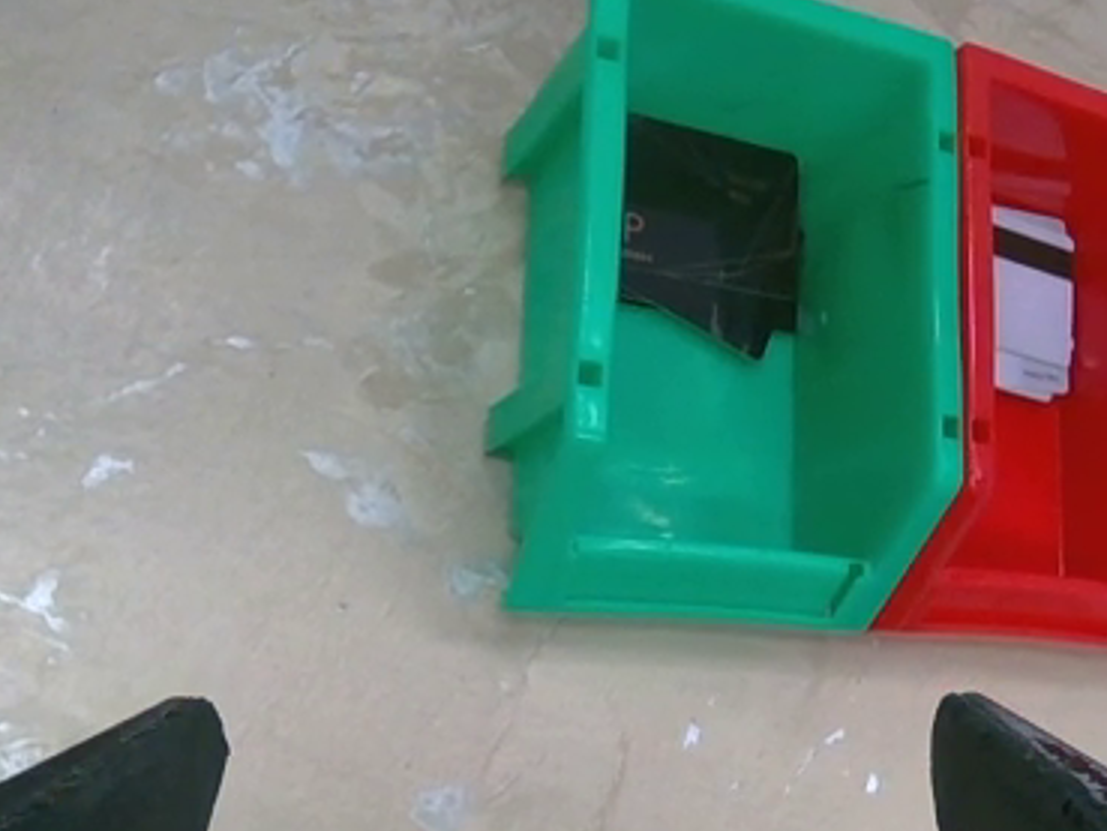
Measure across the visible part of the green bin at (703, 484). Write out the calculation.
Real span ≈ 12.7 cm
Opposite edges: (530, 269), (955, 294)
Span in the image = √((955 − 530)² + (294 − 269)²) = 426 px
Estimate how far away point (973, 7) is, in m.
0.471
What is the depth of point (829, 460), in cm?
38.5
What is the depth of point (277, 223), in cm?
34.4
